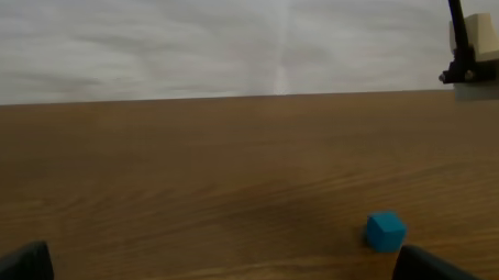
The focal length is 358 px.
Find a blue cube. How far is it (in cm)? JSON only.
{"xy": [384, 231], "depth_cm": 33.5}
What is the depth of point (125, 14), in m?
0.565
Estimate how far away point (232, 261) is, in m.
0.327
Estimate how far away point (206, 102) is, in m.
0.642
